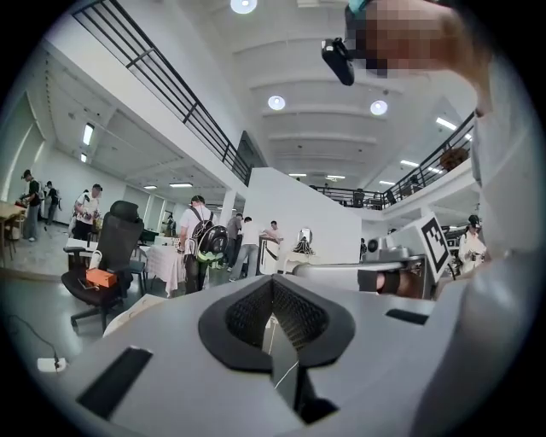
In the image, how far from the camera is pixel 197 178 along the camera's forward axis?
12.111 ft

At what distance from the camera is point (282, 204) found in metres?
4.112

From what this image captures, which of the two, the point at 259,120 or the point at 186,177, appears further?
the point at 259,120

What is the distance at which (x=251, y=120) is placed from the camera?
4242 millimetres

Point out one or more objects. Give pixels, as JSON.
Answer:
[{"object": "black office chair", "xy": [111, 247]}]

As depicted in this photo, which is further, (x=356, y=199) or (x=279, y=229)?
(x=356, y=199)

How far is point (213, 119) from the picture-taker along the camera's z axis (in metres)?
2.743

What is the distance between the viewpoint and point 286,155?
22.264 ft

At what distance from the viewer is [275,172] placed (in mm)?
4483

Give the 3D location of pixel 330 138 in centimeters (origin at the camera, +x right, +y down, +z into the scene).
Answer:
(273.9, -351.0, 513.2)

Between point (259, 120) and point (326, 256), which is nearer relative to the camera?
point (326, 256)

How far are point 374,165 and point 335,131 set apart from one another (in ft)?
10.190

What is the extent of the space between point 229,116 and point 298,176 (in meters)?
5.566

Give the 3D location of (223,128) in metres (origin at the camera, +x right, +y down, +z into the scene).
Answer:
(-1.372, -2.503, 3.203)

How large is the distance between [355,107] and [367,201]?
4.068m

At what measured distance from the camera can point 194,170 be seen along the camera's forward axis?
10.476 ft

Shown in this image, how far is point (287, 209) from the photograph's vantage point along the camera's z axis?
4.041m

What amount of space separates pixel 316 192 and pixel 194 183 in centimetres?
421.3
